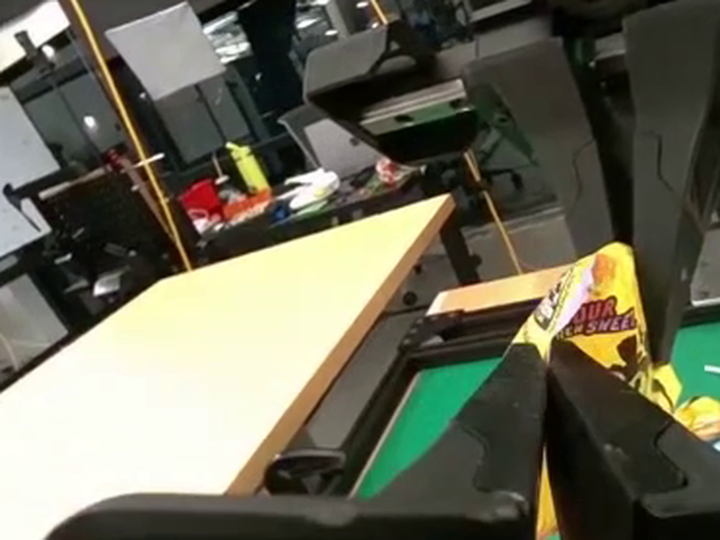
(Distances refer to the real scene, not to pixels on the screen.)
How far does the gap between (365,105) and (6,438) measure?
2.991ft

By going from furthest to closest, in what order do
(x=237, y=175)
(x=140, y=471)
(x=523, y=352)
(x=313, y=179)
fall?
(x=237, y=175) > (x=313, y=179) > (x=140, y=471) > (x=523, y=352)

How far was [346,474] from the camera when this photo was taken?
513 millimetres

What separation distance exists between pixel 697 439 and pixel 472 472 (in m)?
0.03

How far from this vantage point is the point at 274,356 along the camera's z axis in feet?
2.55

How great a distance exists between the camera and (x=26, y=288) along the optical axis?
418.3cm

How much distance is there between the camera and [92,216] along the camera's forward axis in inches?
93.23

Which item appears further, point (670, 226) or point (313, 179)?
point (313, 179)

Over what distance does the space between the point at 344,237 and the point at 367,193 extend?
2.653 ft

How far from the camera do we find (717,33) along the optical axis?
122mm

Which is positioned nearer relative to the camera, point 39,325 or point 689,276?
point 689,276

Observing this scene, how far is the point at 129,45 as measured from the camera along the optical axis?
3206 millimetres

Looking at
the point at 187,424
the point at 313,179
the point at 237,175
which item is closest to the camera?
the point at 187,424

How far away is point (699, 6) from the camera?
0.400 ft

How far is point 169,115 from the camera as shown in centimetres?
361.2

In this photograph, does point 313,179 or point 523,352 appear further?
point 313,179

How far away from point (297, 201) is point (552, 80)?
6.767 feet

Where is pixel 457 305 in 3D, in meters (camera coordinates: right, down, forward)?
(0.114, 0.042, 0.720)

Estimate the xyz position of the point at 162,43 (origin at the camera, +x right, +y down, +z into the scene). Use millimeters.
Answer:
(-951, -1109, 3252)

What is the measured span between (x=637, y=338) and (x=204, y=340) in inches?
34.46

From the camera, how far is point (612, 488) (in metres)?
0.06

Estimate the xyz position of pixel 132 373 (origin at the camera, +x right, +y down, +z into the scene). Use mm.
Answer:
(-314, 147, 947)

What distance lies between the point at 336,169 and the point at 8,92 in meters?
2.65
